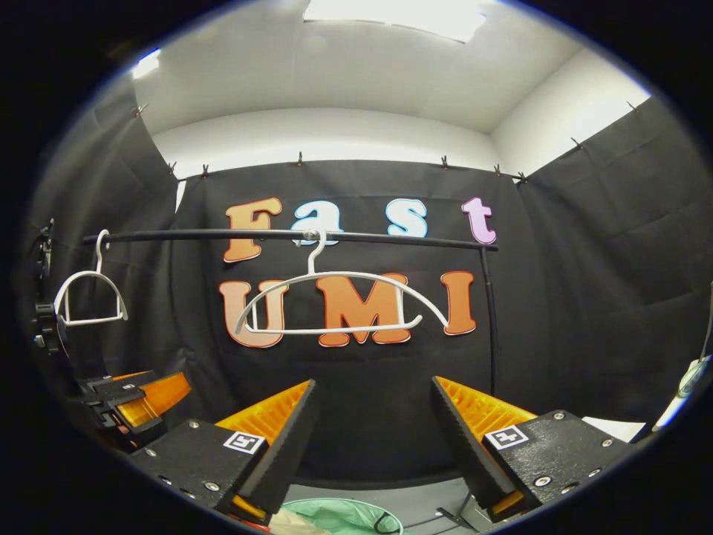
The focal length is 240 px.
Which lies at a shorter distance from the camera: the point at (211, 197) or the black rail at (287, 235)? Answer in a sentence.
The closer one is the black rail at (287, 235).
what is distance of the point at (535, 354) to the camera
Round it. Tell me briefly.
Close to 90cm.
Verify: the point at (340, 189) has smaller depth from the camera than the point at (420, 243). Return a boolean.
false
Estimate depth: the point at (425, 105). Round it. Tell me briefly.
Roughly 189cm.
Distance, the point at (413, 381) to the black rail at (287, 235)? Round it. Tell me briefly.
Roughly 81cm.
